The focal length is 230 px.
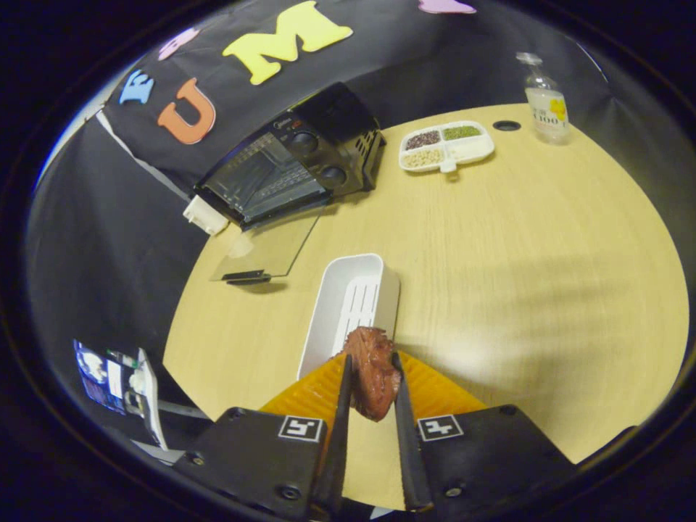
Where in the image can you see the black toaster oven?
[299,163]

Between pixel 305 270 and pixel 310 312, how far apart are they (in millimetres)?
86

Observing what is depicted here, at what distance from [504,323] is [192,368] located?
1.902 ft

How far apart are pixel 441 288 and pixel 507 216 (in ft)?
0.41

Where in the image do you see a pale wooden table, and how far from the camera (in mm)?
[520, 275], 169 mm

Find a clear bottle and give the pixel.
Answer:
[546, 101]

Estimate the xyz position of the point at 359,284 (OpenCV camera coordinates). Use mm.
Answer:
(13, 30, 261)

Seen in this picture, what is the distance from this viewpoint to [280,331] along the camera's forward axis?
0.29 meters

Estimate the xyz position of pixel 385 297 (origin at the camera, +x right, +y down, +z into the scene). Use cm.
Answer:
(3.3, 3.7, 20.4)

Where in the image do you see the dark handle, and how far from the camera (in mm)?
(246, 276), 346 mm

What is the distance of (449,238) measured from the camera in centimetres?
24.1

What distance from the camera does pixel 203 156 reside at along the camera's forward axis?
2.427 feet

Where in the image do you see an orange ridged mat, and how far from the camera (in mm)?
[436, 391], 85 mm

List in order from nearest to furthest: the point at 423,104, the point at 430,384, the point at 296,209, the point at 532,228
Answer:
the point at 430,384
the point at 532,228
the point at 296,209
the point at 423,104

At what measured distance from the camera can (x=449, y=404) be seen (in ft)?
0.24

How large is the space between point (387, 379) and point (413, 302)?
0.12 meters

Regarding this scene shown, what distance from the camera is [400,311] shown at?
21.9cm

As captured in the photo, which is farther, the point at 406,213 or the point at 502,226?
the point at 406,213

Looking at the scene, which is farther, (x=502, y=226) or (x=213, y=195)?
(x=213, y=195)

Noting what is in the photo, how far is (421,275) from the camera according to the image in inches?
9.14

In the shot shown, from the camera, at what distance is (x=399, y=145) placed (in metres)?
0.43

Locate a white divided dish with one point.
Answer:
(480,148)

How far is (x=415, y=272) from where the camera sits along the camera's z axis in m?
0.24
